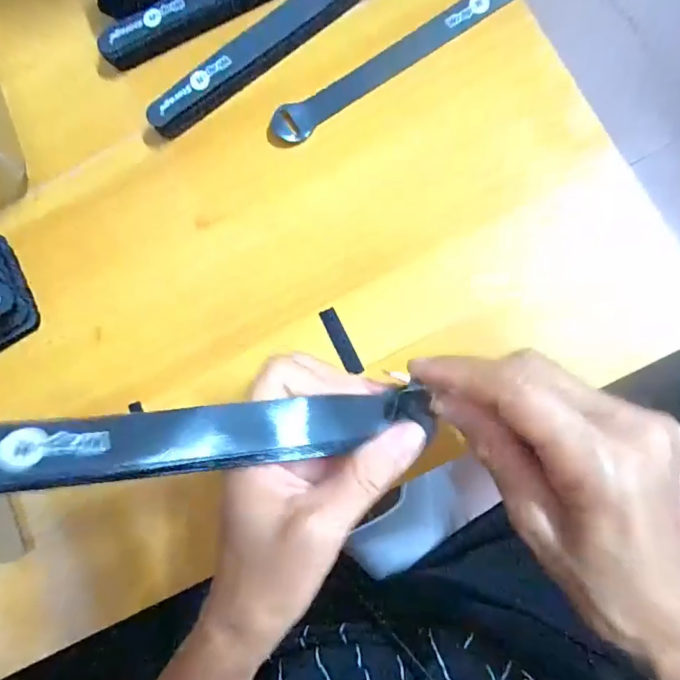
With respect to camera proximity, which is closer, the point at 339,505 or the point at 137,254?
the point at 339,505

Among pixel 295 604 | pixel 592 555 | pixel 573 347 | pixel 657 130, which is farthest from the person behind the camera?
pixel 657 130

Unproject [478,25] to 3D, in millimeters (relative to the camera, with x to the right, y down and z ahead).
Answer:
(90, -205, 292)

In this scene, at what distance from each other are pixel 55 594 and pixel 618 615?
0.72m

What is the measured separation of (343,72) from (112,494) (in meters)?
0.66

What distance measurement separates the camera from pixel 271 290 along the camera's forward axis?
0.31 m

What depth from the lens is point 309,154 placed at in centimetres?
31.0

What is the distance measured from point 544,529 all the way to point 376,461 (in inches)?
2.68

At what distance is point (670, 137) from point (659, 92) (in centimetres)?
9.0

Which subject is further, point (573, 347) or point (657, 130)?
point (657, 130)

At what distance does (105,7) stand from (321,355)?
278 millimetres

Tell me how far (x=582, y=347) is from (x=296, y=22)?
0.30 meters

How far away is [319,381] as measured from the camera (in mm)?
198

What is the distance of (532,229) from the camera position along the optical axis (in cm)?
28.7

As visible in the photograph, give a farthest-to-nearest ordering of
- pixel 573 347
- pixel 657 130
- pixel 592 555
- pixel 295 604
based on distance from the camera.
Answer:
1. pixel 657 130
2. pixel 573 347
3. pixel 295 604
4. pixel 592 555

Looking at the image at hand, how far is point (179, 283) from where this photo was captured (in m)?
0.31

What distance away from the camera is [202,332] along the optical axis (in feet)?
1.01

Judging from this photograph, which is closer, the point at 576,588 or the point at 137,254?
the point at 576,588

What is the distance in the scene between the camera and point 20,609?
0.58 metres

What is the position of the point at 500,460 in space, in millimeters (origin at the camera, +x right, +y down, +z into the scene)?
(64, 48, 180)

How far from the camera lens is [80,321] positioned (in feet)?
1.04

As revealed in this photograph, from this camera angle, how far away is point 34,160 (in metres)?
0.33

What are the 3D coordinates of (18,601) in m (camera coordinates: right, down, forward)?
(-0.411, 0.334, 0.572)
